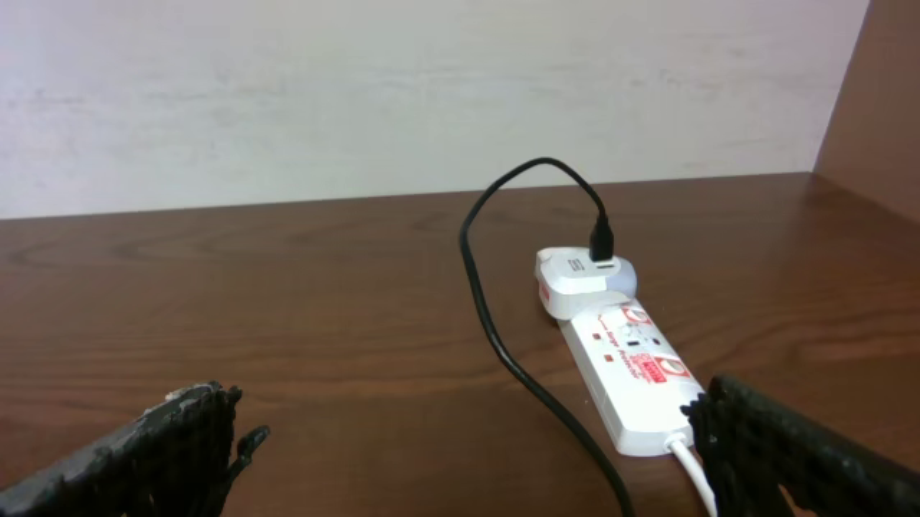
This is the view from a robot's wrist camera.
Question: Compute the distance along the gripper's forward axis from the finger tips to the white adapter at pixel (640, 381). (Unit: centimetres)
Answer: Estimated 16.1 centimetres.

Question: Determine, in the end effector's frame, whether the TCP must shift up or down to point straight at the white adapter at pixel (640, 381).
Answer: In gripper coordinates, the vertical direction toward the white adapter at pixel (640, 381) is down.

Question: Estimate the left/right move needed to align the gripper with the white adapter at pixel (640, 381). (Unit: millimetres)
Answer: 114 millimetres to the right to line up with the white adapter at pixel (640, 381).

